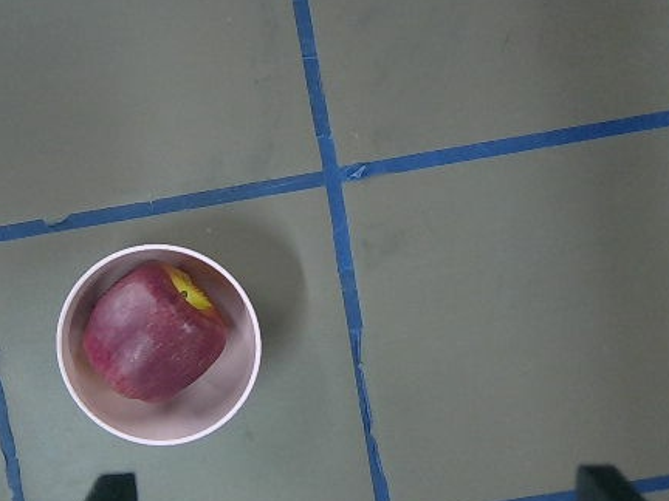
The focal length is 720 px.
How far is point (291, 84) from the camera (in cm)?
45.4
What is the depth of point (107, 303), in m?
0.422
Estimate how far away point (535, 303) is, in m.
0.464
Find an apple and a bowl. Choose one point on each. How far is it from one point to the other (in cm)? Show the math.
Apple: pixel (157, 333), depth ≈ 41.4 cm
Bowl: pixel (205, 404), depth ≈ 44.6 cm
Difference across the image ≈ 5.4 cm
Depth difference = 44.6 − 41.4 = 3.2 cm
Total distance = √(difference across the image² + depth difference²) = √(5.4² + 3.2²) = 6.3 cm
